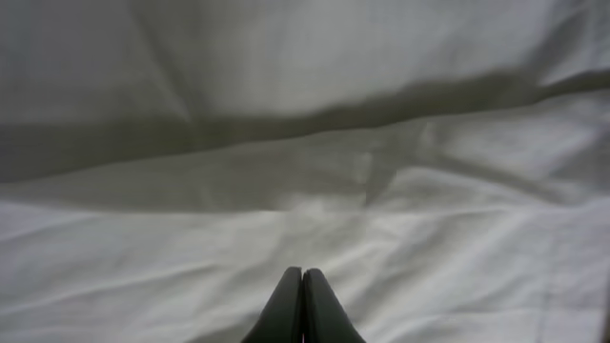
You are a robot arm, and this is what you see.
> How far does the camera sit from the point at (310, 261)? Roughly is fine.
14 centimeters
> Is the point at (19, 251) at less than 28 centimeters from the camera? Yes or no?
yes
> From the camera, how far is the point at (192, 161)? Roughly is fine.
12 centimeters
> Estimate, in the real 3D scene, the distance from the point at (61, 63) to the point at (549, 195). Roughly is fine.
19 centimeters
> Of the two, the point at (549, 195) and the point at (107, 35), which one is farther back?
the point at (549, 195)
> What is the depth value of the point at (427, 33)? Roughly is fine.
10 centimeters
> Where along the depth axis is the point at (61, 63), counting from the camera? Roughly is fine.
10 centimeters
